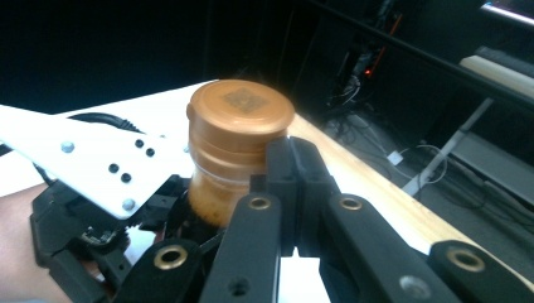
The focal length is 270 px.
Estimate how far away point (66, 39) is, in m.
0.830
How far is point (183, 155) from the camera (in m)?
0.157
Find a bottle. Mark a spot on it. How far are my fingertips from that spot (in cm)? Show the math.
Where the fingertips would meet: at (288, 167), depth ~ 11.2 cm
Bottle: at (246, 129), depth ~ 9.1 cm
Ahead = object depth - fingertip depth = 9.1 - 11.2 = -2.1 cm
Right of the fingertips ~ -1.6 cm
Down from the fingertips ~ -1.4 cm
Total distance = sqrt(ahead**2 + right**2 + down**2) = sqrt((-2.1)**2 + (-1.6)**2 + (-1.4)**2) = 3.0 cm
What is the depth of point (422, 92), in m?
1.555
